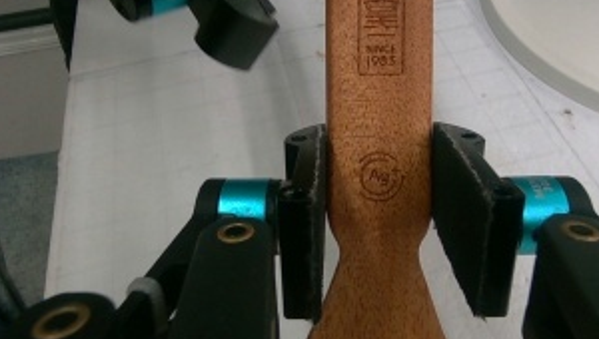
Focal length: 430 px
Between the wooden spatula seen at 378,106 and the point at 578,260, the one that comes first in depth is the point at 578,260.
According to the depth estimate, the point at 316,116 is 22.7 cm from the camera.
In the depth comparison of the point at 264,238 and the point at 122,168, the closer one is the point at 264,238.
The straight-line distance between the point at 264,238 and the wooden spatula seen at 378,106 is 3.8 cm.
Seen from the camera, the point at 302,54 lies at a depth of 25.2 cm.
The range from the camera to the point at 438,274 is 17.8 cm.
